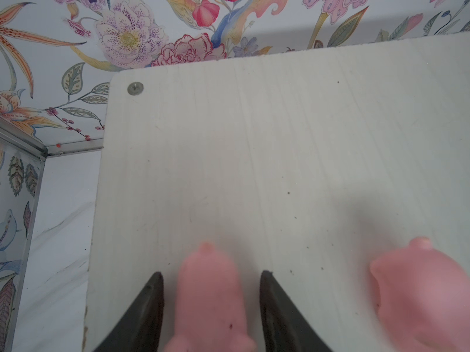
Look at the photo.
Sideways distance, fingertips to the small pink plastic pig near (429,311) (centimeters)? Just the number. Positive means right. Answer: 8.2
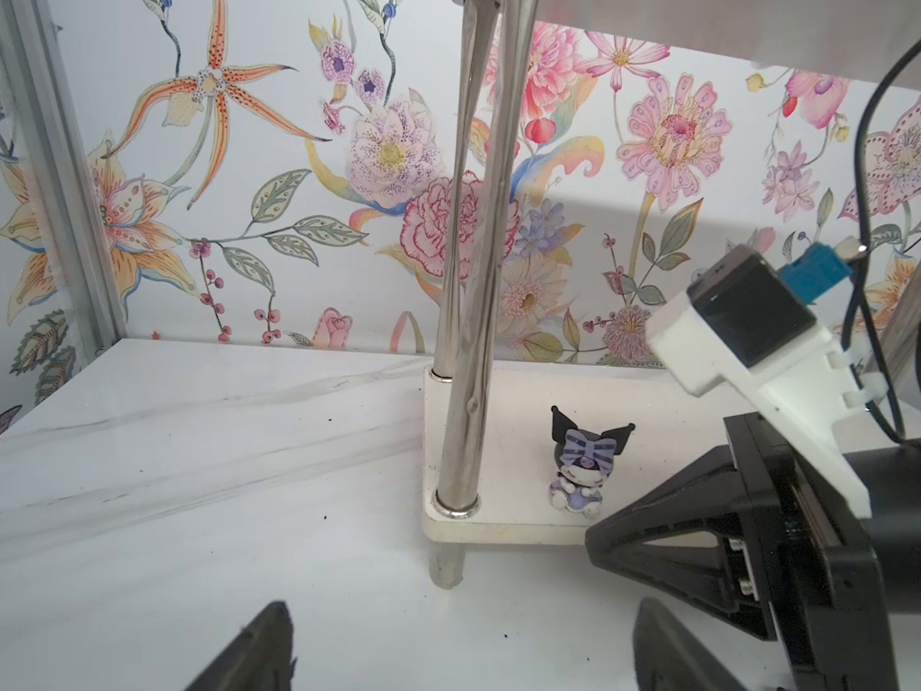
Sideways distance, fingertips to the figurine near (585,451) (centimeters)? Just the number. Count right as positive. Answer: 7.7
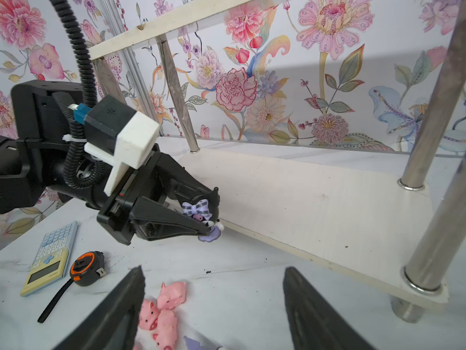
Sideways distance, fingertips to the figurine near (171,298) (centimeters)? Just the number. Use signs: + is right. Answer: -5.9
